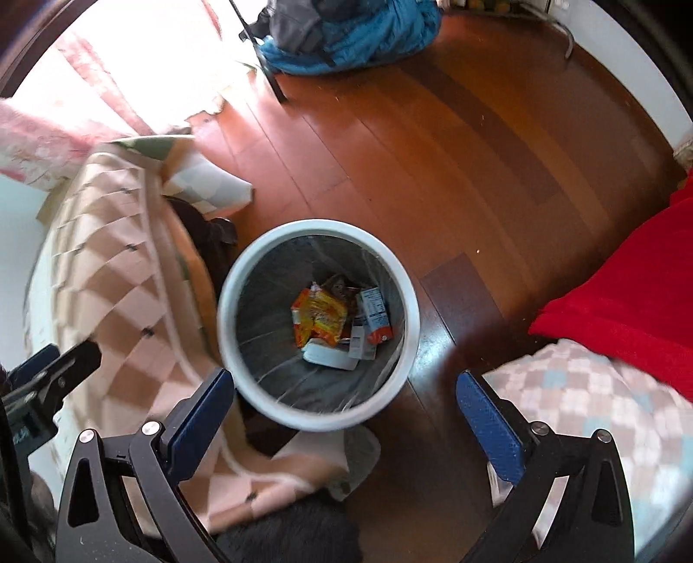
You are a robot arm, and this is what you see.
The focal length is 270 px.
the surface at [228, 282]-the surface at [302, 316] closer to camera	The surface at [228, 282]
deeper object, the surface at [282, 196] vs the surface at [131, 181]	The surface at [282, 196]
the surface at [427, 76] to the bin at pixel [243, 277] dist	0.811 m
